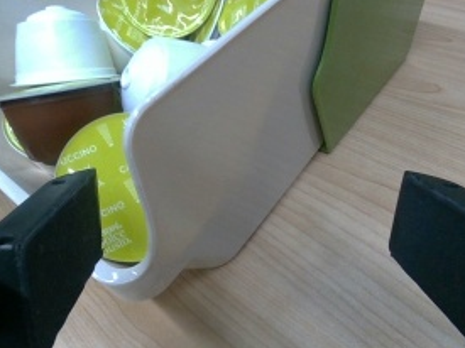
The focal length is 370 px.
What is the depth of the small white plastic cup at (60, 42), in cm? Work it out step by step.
True size ≈ 4.0 cm
Opposite edges: (15, 48), (104, 38)
Size in pixels = √((104 − 15)² + (48 − 38)²) = 90 px
Depth = focal length × true size ÷ size in pixels = 370 × 4.0 ÷ 90 = 16.4 cm
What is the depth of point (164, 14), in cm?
17.9
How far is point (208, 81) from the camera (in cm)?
10.1
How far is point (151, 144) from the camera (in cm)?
9.4
